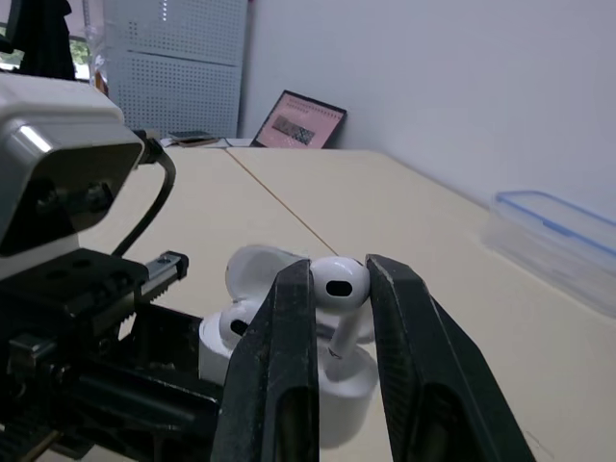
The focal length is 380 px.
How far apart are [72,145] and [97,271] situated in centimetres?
4.9

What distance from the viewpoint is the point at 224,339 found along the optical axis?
113mm

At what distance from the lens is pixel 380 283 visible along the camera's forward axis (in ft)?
0.277

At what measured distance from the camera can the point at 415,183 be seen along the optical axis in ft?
2.431

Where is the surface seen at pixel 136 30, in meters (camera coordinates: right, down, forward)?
(-0.528, -0.628, 1.143)

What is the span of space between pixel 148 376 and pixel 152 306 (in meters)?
0.033

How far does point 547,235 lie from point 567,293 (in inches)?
2.99

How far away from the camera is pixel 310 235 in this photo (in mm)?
469

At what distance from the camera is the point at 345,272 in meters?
0.092

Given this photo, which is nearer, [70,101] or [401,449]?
[401,449]

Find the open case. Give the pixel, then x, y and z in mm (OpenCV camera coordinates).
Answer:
(332, 386), at (7, 42, 102)

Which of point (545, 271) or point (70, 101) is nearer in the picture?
point (70, 101)

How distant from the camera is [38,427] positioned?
0.105 m

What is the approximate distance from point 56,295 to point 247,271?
0.056m

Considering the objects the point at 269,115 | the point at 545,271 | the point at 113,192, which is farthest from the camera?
the point at 269,115

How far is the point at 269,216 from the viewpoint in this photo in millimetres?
497

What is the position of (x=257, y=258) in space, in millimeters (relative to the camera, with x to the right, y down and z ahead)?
(-15, 8, 114)

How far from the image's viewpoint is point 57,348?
0.105 metres
